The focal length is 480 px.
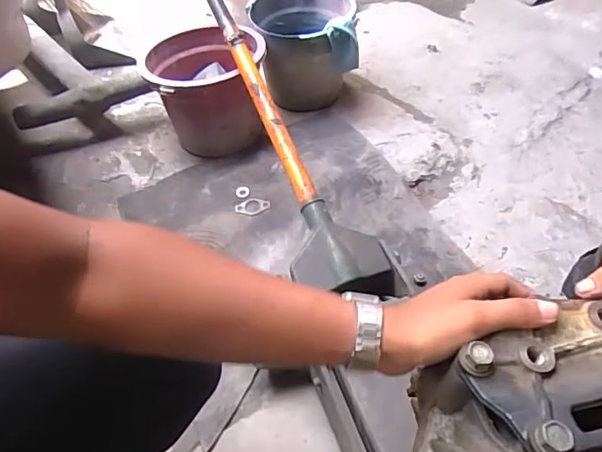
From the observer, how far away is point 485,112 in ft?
3.991

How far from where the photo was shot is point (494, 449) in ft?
1.079

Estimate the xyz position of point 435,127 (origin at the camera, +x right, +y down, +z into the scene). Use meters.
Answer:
(0.338, -0.246, 1.177)

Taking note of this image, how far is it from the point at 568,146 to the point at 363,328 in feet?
3.430

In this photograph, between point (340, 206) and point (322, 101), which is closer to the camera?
point (340, 206)

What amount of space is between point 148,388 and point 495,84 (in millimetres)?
1231

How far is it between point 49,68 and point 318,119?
69.6 centimetres

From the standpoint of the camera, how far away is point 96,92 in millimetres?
1081

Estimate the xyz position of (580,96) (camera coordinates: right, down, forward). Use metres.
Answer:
(0.772, -0.357, 1.287)

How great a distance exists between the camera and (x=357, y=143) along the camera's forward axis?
1.074 metres

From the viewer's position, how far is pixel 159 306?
33.1 centimetres

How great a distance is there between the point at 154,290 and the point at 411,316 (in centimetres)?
18.8

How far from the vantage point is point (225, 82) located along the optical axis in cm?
96.2

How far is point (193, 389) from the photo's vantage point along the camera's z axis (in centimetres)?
47.7

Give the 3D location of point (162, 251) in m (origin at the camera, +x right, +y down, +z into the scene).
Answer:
(-0.099, 0.018, 0.344)

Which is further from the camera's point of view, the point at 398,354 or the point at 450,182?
the point at 450,182

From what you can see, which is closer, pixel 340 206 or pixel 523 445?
pixel 523 445

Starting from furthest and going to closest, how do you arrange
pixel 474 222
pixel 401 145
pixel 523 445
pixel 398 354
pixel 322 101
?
pixel 322 101, pixel 401 145, pixel 474 222, pixel 398 354, pixel 523 445

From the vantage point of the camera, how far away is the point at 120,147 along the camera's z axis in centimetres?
113.5

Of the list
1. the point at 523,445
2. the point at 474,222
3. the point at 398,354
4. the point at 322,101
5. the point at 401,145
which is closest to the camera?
the point at 523,445

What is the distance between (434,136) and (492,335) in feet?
2.813

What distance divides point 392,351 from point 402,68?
1.201m

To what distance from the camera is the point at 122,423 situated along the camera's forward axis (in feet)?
1.505
